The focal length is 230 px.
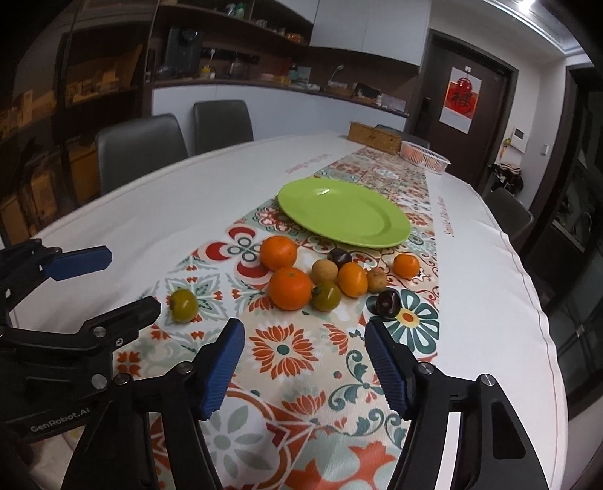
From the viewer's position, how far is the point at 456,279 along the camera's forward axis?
0.301 meters

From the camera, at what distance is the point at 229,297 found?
216 mm

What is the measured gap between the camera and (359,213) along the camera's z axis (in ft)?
1.257

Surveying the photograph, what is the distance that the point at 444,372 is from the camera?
18.0cm

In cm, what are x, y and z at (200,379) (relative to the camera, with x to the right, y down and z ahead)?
(-3.8, 4.4, 7.1)

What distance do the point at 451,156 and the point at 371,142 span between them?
161.3 cm

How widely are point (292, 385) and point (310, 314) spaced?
7.4 centimetres

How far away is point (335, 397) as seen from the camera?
0.510ft

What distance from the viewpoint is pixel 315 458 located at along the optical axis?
0.115m

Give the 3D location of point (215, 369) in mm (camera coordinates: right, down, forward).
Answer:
(-35, 43, 78)

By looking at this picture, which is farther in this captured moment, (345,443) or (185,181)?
(185,181)

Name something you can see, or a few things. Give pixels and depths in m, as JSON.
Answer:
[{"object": "counter", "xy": [486, 286], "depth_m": 0.301}]

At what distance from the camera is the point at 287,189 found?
14.94 inches

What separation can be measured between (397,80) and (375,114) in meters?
0.511

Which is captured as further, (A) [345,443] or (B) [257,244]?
(B) [257,244]

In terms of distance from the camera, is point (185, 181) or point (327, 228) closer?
point (327, 228)

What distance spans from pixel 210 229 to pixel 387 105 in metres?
2.223

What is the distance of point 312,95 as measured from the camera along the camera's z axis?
5.840 ft
